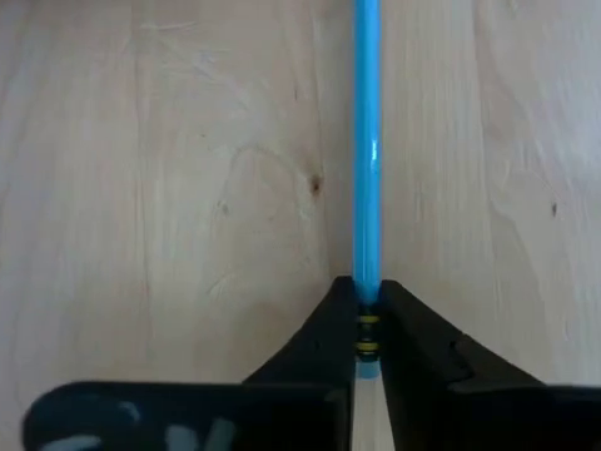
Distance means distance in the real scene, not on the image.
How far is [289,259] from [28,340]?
0.058 metres

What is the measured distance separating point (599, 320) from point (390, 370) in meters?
0.061

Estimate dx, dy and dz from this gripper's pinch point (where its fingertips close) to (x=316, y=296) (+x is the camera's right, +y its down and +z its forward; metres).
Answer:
(-0.011, -0.004, -0.017)

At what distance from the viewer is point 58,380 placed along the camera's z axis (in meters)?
0.088

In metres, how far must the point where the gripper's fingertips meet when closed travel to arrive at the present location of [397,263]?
0.021

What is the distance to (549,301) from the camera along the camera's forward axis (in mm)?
95

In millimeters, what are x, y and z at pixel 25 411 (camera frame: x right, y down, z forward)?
(-59, 40, 88)

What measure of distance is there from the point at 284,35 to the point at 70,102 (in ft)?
0.158

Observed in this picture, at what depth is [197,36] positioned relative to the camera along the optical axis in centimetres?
8.9

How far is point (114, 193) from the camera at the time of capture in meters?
0.088

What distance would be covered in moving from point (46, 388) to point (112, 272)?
0.029 m

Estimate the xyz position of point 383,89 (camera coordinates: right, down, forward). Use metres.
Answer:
(0.019, -0.031, 0.092)

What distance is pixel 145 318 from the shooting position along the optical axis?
0.089m

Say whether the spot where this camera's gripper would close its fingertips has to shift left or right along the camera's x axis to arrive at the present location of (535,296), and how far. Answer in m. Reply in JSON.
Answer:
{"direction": "right", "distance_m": 0.042}

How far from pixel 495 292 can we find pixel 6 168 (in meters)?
0.112

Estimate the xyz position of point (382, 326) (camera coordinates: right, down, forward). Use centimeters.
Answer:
(1.7, 2.0, 8.1)

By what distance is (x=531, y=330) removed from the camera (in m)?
0.095

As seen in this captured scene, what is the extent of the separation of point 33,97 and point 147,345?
58mm

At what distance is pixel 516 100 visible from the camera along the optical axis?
9.4cm

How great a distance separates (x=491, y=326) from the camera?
0.094 metres

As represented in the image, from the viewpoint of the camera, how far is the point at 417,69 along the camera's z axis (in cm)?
9.3
